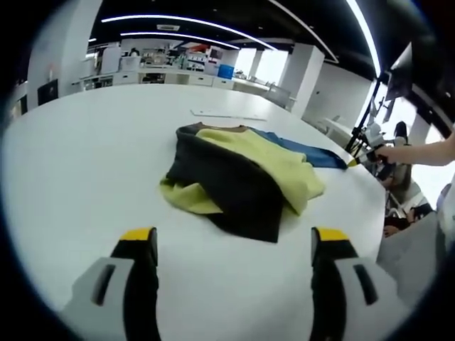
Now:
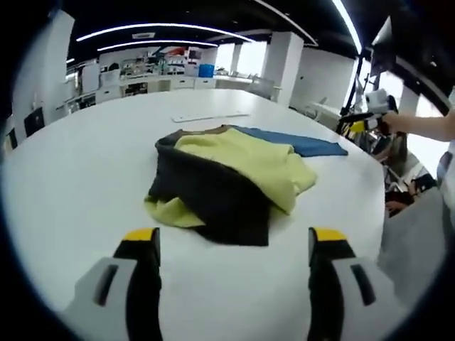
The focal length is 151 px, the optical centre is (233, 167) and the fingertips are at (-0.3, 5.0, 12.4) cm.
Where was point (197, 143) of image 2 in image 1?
[216, 137]
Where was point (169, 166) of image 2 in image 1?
[189, 153]
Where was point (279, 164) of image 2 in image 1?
[297, 167]
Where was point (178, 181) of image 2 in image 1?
[199, 168]
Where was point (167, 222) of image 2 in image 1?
[182, 206]
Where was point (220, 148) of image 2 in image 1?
[239, 145]
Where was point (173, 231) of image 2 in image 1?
[186, 217]
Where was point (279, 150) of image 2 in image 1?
[294, 157]
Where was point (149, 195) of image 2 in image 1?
[166, 178]
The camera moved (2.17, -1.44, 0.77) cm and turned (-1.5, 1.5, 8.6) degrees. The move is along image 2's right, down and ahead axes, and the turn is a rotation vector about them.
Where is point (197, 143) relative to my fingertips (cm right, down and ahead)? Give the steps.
Match in image 1: (216, 137)
Lens distortion: too large to triangulate
Estimated depth ≈ 31.1 cm
Right of the camera ≈ -7.7 cm
Down from the camera ≈ -5.2 cm
From the fingertips = (right, down, depth) - fingertips = (-7.7, -5.2, 31.1) - (-0.3, 5.0, 12.4) = (-7.4, -10.2, 18.7) cm
Would closing now pinch that exact spot? no
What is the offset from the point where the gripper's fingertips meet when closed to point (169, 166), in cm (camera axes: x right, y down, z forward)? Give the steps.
Match in image 1: (189, 153)
Lens distortion: too large to triangulate
Estimated depth ≈ 21.0 cm
Right of the camera ≈ -9.5 cm
Down from the camera ≈ -0.2 cm
From the fingertips = (right, down, depth) - fingertips = (-9.5, -0.2, 21.0) - (-0.3, 5.0, 12.4) = (-9.2, -5.2, 8.6) cm
Would closing now pinch that exact spot? no
